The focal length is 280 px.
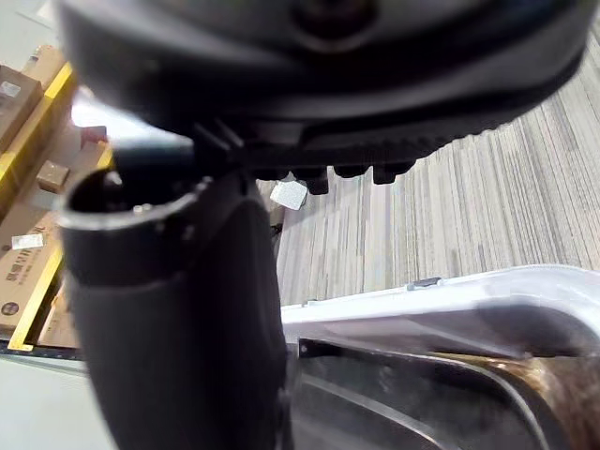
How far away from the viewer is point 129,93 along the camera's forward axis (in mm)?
48

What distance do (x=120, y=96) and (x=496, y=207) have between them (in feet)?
2.88

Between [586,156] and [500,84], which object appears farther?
[586,156]

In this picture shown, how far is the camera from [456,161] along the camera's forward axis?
2.905 ft

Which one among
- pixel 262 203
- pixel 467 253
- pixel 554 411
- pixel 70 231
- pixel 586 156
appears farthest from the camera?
pixel 467 253

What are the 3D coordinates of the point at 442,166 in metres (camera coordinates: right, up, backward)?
(0.441, 0.212, -0.922)

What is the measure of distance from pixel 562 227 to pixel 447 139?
764 millimetres

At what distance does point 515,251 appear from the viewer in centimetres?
68.2

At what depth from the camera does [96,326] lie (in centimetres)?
4.6

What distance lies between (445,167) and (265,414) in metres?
0.99

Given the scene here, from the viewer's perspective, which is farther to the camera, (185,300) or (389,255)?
(389,255)

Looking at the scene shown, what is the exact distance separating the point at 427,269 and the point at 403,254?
0.11 metres

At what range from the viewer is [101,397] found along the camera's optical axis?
0.05m

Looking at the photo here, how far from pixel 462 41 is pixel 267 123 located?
0.04 meters

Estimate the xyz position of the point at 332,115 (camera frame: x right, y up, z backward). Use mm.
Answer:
(5, 22, -55)

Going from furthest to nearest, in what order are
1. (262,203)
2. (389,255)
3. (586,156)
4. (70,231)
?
(389,255) > (586,156) > (262,203) > (70,231)

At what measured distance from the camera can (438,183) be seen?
91.8 cm

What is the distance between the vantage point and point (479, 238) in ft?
2.49

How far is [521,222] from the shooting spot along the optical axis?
68.9 cm

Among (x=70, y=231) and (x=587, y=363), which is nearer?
(x=70, y=231)

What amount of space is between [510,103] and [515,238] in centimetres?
78.7

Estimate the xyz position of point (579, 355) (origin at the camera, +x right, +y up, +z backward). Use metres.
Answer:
(0.151, -0.069, -0.155)

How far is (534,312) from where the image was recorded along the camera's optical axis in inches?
6.35
